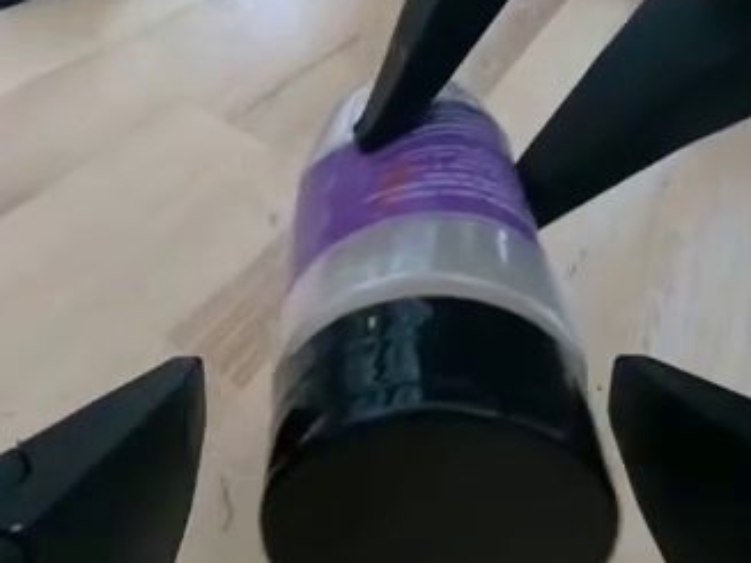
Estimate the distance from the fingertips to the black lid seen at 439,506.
About 0.031 m

